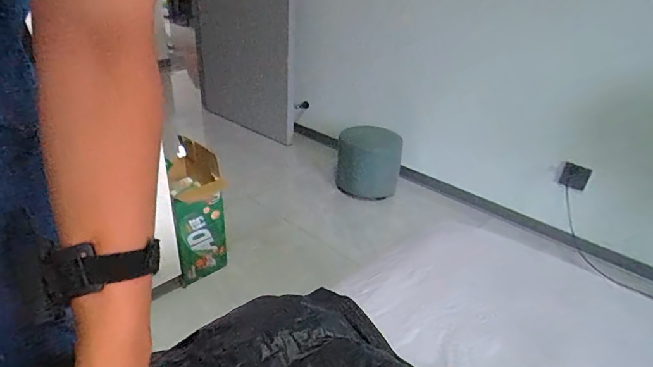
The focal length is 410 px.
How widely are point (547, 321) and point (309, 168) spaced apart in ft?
4.050

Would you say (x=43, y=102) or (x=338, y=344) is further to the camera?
(x=338, y=344)

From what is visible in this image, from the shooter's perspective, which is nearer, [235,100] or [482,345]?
[482,345]

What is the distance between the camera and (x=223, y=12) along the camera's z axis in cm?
215.0

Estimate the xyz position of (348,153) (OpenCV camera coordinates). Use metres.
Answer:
(0.102, -0.136, 1.852)

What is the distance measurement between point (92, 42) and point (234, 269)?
3.791 ft

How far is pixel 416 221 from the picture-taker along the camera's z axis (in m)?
1.648

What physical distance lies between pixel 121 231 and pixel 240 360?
0.228 m

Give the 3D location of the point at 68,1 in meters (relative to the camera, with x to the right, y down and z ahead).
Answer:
(-0.165, -0.116, 0.261)

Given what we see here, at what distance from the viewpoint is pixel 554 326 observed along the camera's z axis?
3.830 feet

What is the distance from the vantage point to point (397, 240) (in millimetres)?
1619

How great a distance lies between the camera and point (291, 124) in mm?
2254

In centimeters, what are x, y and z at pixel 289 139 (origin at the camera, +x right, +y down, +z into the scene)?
(-20.2, -24.0, 223.4)

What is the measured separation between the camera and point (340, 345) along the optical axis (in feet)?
1.492

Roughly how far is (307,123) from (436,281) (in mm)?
1241

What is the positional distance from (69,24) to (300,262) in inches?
49.14

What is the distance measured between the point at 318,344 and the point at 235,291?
2.893 ft

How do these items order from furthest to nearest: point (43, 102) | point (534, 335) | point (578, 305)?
point (534, 335) > point (578, 305) > point (43, 102)

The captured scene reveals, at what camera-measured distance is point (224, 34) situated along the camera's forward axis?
2.180 m

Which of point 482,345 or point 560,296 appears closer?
point 560,296

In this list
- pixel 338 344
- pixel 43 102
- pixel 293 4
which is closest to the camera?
pixel 43 102

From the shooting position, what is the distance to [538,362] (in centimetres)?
116.8

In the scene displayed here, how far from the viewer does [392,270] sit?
4.996 feet
